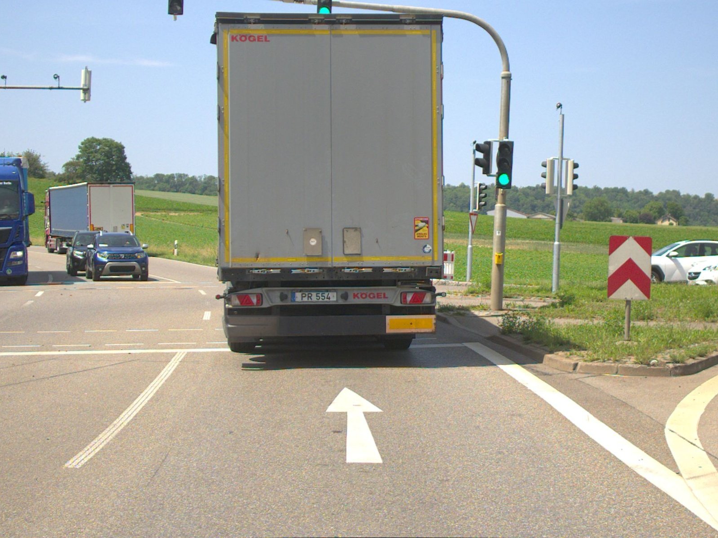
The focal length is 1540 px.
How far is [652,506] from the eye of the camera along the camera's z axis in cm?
890

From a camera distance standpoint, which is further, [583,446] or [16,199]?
[16,199]

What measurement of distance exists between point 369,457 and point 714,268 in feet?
105

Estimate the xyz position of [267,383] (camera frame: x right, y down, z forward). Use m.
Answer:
(-0.95, 1.18, 15.91)

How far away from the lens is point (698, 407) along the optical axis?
45.7 ft

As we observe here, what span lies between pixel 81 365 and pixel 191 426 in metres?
5.91

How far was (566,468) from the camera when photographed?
34.2 feet

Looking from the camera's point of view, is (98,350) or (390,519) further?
(98,350)

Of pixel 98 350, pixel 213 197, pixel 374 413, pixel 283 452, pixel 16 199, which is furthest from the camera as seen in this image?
pixel 16 199

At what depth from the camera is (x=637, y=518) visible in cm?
855

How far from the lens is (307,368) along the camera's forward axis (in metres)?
17.3

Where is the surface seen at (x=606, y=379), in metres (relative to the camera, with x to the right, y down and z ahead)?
(2.58, 1.14, 15.98)

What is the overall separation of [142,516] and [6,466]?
6.65ft

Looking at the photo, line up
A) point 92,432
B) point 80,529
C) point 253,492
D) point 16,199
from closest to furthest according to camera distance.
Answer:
1. point 80,529
2. point 253,492
3. point 92,432
4. point 16,199

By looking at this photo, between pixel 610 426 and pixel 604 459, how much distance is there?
182 cm

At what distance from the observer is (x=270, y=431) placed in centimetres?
1213

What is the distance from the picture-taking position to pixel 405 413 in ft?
43.4

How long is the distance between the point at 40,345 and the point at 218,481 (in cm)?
1197

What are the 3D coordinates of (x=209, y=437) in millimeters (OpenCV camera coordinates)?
(-1132, 1271, 11675)

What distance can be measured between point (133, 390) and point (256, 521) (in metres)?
6.98

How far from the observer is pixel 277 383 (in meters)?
15.9

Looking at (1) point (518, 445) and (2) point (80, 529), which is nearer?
(2) point (80, 529)

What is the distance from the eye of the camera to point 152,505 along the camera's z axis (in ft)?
28.6
